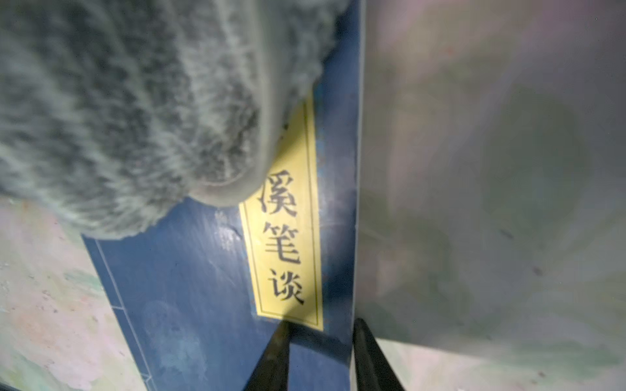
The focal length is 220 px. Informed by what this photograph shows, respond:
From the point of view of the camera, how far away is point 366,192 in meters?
0.08

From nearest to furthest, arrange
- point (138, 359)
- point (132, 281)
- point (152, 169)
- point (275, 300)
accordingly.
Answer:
1. point (152, 169)
2. point (275, 300)
3. point (132, 281)
4. point (138, 359)

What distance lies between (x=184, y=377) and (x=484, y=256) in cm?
17.1

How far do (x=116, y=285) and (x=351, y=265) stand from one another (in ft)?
0.43

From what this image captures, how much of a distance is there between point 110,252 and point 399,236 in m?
0.14

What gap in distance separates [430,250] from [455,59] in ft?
0.18

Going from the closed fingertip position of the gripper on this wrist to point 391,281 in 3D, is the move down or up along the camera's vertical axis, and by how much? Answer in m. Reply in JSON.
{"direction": "up", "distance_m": 0.021}

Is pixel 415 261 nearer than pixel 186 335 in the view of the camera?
Yes

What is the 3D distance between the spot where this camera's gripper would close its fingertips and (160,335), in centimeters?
9.7

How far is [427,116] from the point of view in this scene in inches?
2.55

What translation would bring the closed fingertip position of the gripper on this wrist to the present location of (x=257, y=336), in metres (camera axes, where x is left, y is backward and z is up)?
(0.027, -0.008, -0.010)

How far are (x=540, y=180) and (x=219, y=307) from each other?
12.9cm

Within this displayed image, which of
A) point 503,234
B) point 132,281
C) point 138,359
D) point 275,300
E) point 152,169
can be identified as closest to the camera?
point 152,169

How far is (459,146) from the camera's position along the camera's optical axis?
2.58 inches

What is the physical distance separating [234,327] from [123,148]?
0.297ft

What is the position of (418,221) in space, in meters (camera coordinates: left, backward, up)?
(-0.036, -0.075, -0.007)

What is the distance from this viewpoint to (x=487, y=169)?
6.6 centimetres

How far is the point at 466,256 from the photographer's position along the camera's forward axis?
7.5cm

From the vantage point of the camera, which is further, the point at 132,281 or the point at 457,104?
the point at 132,281

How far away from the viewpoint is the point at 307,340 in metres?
0.09

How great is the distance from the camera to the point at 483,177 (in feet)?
0.22

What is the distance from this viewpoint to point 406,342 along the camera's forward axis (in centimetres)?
9.3

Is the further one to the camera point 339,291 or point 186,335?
point 186,335

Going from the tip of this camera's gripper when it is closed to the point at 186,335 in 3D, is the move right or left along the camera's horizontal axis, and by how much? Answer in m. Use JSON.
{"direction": "left", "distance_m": 0.068}

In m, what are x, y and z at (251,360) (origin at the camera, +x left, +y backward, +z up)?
(0.030, -0.108, -0.075)

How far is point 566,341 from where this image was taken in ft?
0.25

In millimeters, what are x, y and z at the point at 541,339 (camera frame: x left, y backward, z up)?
(-83, -79, -47)
